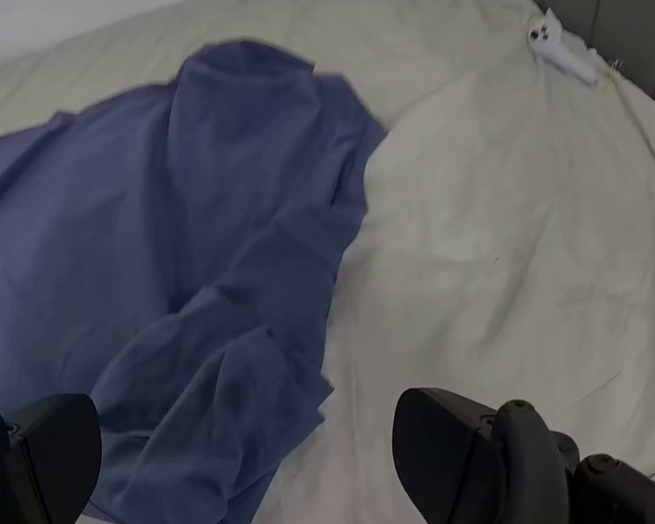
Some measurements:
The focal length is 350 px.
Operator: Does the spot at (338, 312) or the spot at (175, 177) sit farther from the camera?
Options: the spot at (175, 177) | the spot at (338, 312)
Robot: the spot at (175, 177)
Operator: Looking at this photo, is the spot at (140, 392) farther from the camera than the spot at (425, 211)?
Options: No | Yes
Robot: No
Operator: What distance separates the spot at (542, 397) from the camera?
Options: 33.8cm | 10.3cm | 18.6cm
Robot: 18.6cm
